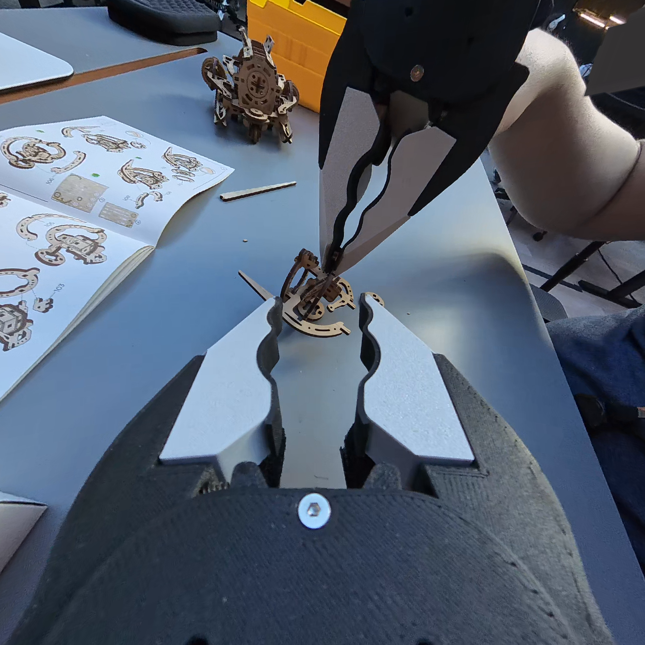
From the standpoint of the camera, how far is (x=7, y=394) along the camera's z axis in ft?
0.426

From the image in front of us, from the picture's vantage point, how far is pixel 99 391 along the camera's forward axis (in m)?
0.142

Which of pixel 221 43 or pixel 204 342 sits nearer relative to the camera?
pixel 204 342

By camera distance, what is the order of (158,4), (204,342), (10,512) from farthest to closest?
(158,4), (204,342), (10,512)

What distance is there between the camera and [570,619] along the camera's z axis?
0.041 m

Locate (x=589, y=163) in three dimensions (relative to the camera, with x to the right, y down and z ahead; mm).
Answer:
(254, -152, 257)

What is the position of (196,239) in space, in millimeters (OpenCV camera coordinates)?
(-104, -69, 223)

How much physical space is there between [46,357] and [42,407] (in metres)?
0.028

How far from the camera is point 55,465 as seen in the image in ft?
0.395

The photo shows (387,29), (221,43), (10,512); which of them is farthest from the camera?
(221,43)

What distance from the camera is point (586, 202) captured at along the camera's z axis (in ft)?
0.952

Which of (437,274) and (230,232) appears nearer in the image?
(230,232)

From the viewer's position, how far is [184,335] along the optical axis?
17.3 cm

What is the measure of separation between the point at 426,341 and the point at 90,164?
1.017 ft

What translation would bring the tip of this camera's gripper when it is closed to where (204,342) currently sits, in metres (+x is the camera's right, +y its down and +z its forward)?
(-0.075, 0.027, 0.021)

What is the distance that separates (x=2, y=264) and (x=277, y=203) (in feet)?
0.687

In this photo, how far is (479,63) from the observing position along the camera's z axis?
4.71 inches

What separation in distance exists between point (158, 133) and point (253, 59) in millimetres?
131

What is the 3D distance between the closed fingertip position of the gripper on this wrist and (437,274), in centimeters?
19.6

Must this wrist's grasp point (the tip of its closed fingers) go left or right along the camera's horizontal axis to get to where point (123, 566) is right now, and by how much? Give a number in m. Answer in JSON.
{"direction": "left", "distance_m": 0.032}

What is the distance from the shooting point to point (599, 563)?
16.6 centimetres

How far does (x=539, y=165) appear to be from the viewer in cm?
26.0

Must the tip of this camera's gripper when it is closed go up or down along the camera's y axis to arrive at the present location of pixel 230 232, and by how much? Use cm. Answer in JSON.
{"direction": "up", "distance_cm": 6.6}

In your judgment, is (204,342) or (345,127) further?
(204,342)

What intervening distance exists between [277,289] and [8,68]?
14.52 inches

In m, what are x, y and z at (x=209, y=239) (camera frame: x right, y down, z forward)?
(-0.095, -0.070, 0.227)

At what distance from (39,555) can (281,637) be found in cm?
13.2
